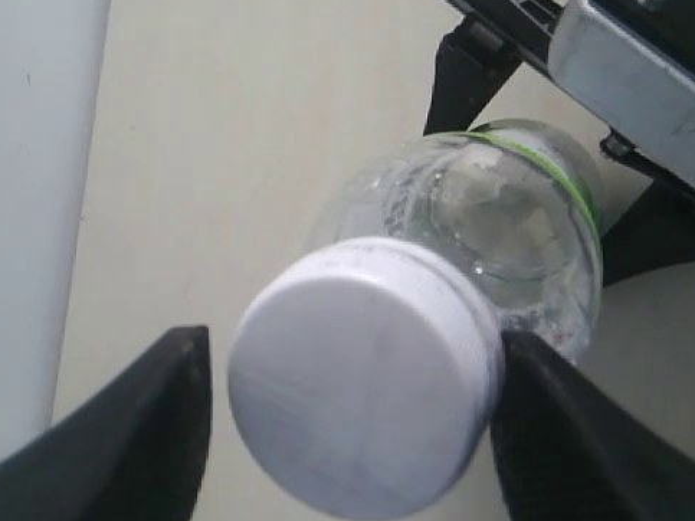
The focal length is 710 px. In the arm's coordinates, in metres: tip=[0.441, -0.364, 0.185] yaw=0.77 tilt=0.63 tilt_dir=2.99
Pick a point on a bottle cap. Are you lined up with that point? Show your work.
Bottle cap: at (369, 415)
Spot straight below the gripper: (360, 381)
Gap right in the picture ≈ 0.009 m
Gap up in the picture ≈ -0.003 m
Picture right, in the arm's axes = (cos(yaw), sin(yaw)) = (cos(0.77), sin(0.77)) = (0.718, 0.696)
Picture up, in the arm's axes = (-sin(yaw), cos(yaw)) = (-0.696, 0.718)
Move = gap right × picture right + gap up × picture up = 0.009 × (0.718, 0.696) + (-0.003) × (-0.696, 0.718) = (0.009, 0.004) m
Target = tip + move = (0.441, -0.364) + (0.009, 0.004) = (0.450, -0.360) m
Distance to move = √(0.009² + 0.004²) = 0.010 m
Lined up (within 0.02 m)? 0.010 < 0.02, so yes
